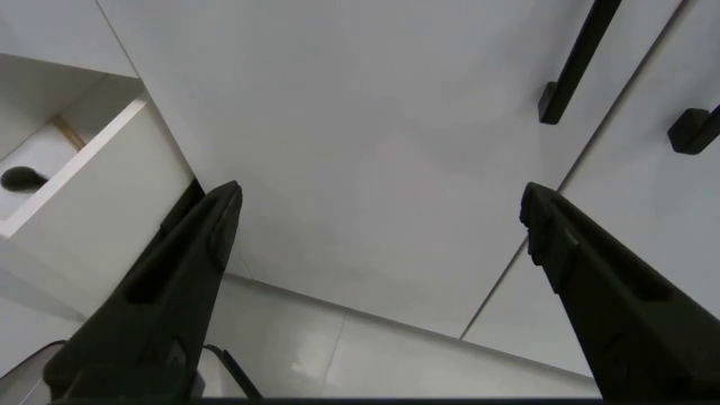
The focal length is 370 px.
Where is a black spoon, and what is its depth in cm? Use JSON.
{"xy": [20, 179], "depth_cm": 50.9}
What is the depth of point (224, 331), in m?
0.759
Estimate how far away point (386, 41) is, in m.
0.248
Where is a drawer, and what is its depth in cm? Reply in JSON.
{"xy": [79, 226], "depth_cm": 35.3}
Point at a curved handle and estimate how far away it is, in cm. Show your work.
Pixel: (693, 131)
Endpoints: (692, 108), (696, 153)
Apparent size = √((696 − 692)² + (153 − 108)²) = 45 px
True size ≈ 2.8 cm
Distance from the camera = focal length × true size / apparent size = 370 × 2.8 / 45 = 23.0 cm
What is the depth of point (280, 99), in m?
0.318
